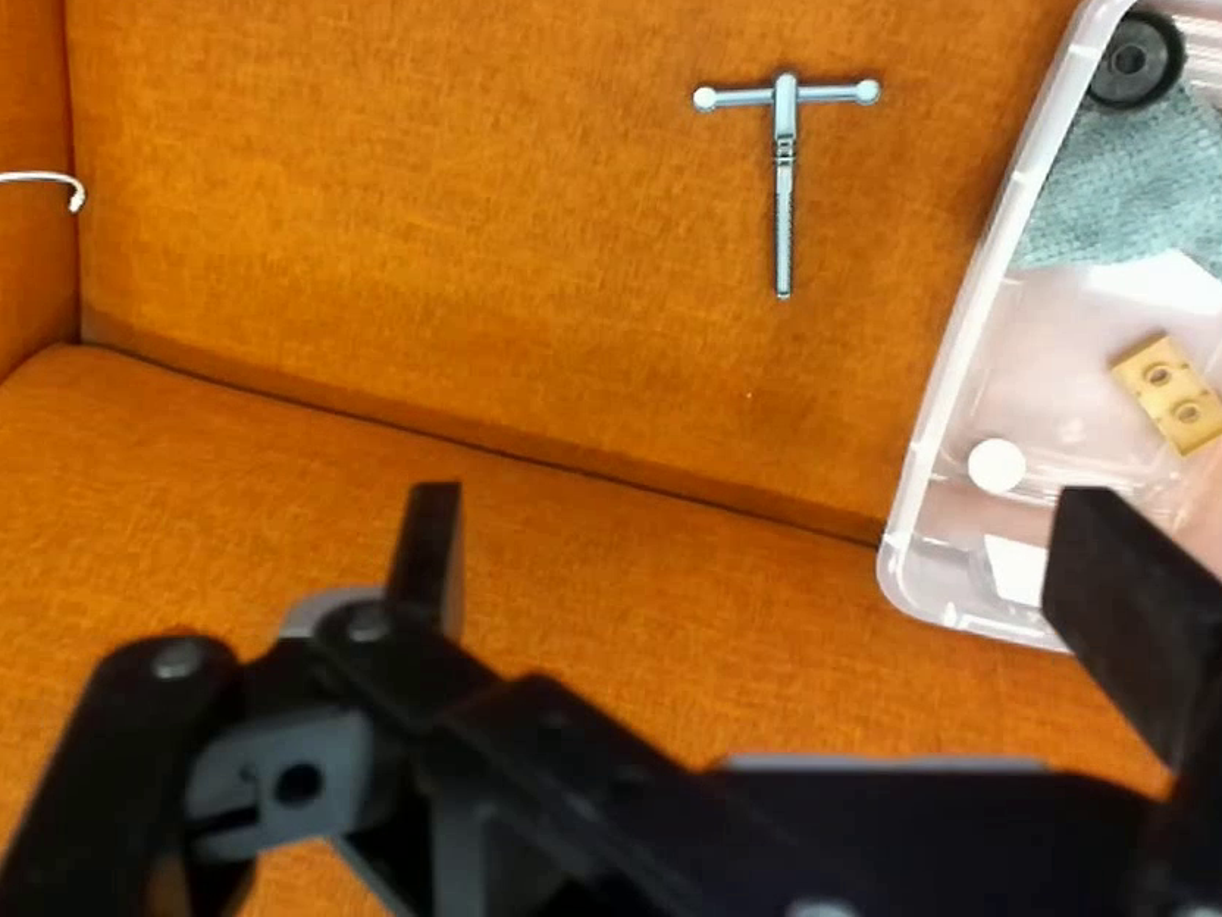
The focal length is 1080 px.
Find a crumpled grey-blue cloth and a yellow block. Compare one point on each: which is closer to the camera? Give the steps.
Crumpled grey-blue cloth: at (1177, 196), depth: about 62.0 cm
Yellow block: at (1174, 394), depth: about 71.8 cm
Compare the depths: 62.0 < 71.8
Answer: crumpled grey-blue cloth
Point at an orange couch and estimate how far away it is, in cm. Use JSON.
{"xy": [428, 256], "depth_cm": 78.3}
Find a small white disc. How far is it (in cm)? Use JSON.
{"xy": [995, 465], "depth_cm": 77.3}
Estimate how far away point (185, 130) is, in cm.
78.0
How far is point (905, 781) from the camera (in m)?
0.095
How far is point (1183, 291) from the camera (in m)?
0.705
